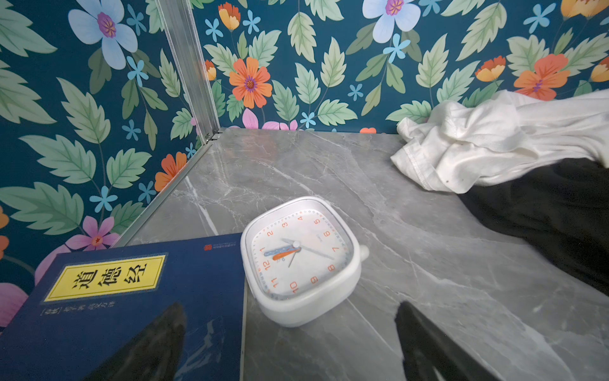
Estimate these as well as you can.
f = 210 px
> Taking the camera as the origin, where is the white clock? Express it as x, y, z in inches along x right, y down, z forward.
(0.3, 1.9, 7.0)
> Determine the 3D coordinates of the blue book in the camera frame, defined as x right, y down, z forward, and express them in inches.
(-5.0, 3.5, 6.7)
